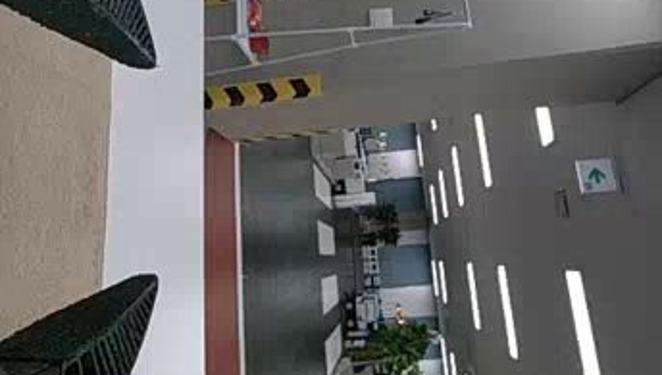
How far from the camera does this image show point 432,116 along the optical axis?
283.2 cm

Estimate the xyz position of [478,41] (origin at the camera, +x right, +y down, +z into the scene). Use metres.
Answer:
(0.762, -0.759, 2.141)

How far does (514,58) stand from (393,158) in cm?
1141.3

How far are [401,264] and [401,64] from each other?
1224.6 cm

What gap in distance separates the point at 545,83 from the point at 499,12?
1.764 feet

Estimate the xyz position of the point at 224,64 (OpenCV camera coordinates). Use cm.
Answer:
(-59.4, -68.6, 227.9)

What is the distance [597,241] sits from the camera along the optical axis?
3.27m

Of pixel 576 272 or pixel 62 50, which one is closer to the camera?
pixel 62 50

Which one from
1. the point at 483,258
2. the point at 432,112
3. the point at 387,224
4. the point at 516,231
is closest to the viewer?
the point at 432,112

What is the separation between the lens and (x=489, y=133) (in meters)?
6.01

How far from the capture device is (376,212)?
14.09 metres

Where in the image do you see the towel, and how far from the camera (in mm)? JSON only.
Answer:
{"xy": [43, 172], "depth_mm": 331}

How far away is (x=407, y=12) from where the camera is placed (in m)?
2.23

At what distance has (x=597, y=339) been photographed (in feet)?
11.26

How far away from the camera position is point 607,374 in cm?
335.4

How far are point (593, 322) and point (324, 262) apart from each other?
423.6cm

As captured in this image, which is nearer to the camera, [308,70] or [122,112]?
[122,112]

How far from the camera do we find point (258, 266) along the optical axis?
3.62m
